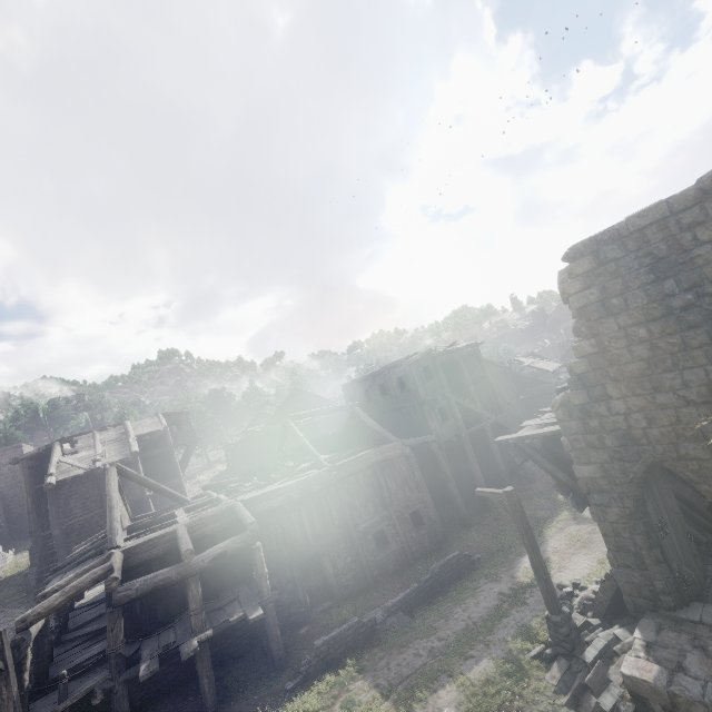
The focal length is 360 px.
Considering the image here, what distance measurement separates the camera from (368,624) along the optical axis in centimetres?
1318

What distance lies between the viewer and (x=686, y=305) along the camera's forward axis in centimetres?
787

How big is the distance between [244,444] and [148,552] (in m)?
28.9

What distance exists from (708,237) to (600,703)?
1069 cm

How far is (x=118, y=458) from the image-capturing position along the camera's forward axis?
24562mm

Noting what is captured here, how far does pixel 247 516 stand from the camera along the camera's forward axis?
549 inches

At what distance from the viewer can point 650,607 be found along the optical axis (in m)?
9.49

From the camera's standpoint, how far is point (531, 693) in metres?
9.09

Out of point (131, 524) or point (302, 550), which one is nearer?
point (302, 550)

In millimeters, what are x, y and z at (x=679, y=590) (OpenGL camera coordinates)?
(8305, -6018, -9148)

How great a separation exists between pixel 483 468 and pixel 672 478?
559 inches

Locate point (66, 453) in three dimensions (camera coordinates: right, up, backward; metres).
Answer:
(-20.97, -7.05, -25.77)

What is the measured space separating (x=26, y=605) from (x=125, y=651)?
16.3 m

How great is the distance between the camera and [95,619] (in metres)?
15.6

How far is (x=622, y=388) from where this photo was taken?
9.07m

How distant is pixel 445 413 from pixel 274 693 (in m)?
16.2

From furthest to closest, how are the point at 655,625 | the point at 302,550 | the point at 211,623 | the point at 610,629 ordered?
1. the point at 302,550
2. the point at 211,623
3. the point at 610,629
4. the point at 655,625

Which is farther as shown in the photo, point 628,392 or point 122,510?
point 122,510

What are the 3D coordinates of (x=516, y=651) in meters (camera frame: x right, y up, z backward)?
(4.79, -8.80, -10.60)

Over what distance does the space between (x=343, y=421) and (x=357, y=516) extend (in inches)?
866

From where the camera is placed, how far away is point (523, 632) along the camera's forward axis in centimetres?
1105

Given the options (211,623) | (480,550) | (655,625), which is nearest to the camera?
(655,625)

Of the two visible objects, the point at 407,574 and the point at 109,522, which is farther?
the point at 407,574
